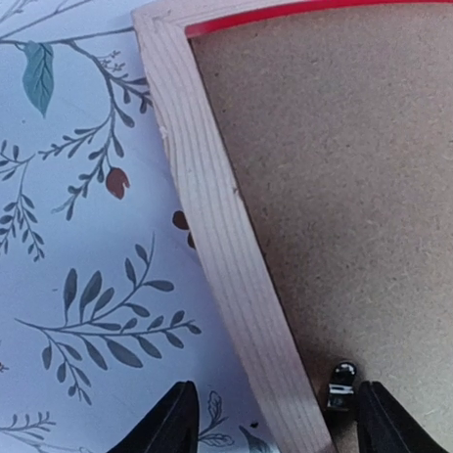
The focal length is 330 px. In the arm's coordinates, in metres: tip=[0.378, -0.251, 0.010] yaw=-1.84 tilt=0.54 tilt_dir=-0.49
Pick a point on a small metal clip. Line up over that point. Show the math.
Small metal clip: at (342, 385)
Where the gripper would land: (277, 398)
Offset right in the picture ≈ 0.020 m
Offset up in the picture ≈ 0.003 m
Picture right, in the arm's axes = (cos(yaw), sin(yaw)) = (cos(-1.84), sin(-1.84)) = (-0.266, -0.964)
Picture up, in the arm's axes = (-sin(yaw), cos(yaw)) = (0.964, -0.266)
Move = offset right · picture right + offset up · picture up = 0.020 · (-0.266, -0.964) + 0.003 · (0.964, -0.266) = (-0.002, -0.020) m
New position = tip + move = (0.378, -0.251) + (-0.002, -0.020) = (0.376, -0.271) m
Length of the move = √((-0.002)² + (-0.020)²) = 0.02010 m
Lined up before moving (within 0.02 m)? 0.02010 ≥ 0.02, so no
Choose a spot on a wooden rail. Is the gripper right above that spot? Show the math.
Wooden rail: at (230, 274)
Where the gripper would land: (277, 398)
Offset right in the picture ≈ -0.013 m
Offset up in the picture ≈ 0.040 m
Picture right, in the arm's axes = (cos(yaw), sin(yaw)) = (cos(-1.84), sin(-1.84)) = (-0.266, -0.964)
Picture up, in the arm's axes = (-sin(yaw), cos(yaw)) = (0.964, -0.266)
Move = offset right · picture right + offset up · picture up = -0.013 · (-0.266, -0.964) + 0.040 · (0.964, -0.266) = (0.042, 0.002) m
New position = tip + move = (0.378, -0.251) + (0.042, 0.002) = (0.420, -0.249) m
Length of the move = √(0.042² + 0.002²) = 0.042 m
Lined up (within 0.02 m)? 0.042 ≥ 0.02, so no
